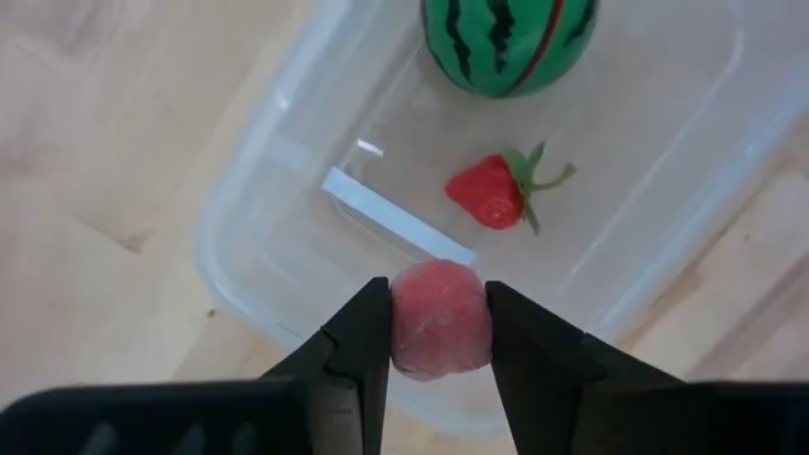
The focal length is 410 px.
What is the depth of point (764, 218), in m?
0.21
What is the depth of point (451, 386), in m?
0.23
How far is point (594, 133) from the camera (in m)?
0.20
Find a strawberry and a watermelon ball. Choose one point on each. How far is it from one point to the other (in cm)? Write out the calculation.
Strawberry: at (491, 191), depth: about 17.5 cm
Watermelon ball: at (508, 41), depth: about 12.9 cm
Gap in the image plane: about 4.3 cm
Depth gap = 17.5 - 12.9 = 4.6 cm
Straight-line distance = sqrt(gap in the image plane^2 + depth gap^2) = sqrt(4.3^2 + 4.6^2) = 6.3 cm
